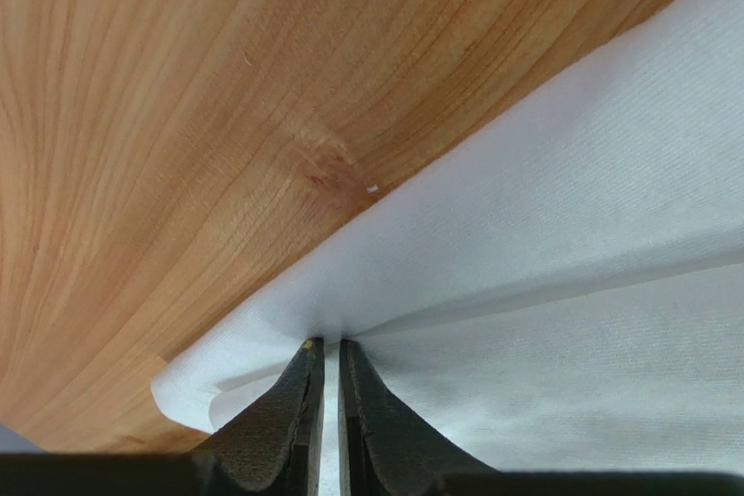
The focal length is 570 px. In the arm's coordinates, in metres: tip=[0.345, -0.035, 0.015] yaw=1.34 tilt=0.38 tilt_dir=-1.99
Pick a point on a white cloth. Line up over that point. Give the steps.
White cloth: pixel (602, 291)
Going straight down, the gripper lands at: (339, 339)
Offset right in the image ≈ 0.053 m
Offset up in the image ≈ 0.044 m
Image right, in the arm's axes = (cos(yaw), sin(yaw)) = (cos(1.34), sin(1.34)) = (0.229, 0.973)
Image up, in the arm's axes = (-sin(yaw), cos(yaw)) = (-0.973, 0.229)
Move = offset right × image right + offset up × image up = 0.053 × (0.229, 0.973) + 0.044 × (-0.973, 0.229) = (-0.031, 0.062) m
New position = tip + move = (0.345, -0.035) + (-0.031, 0.062) = (0.314, 0.027) m
Length of the move = √((-0.031)² + 0.062²) = 0.069 m
Lined up before the move (within 0.02 m)? 0.069 ≥ 0.02, so no
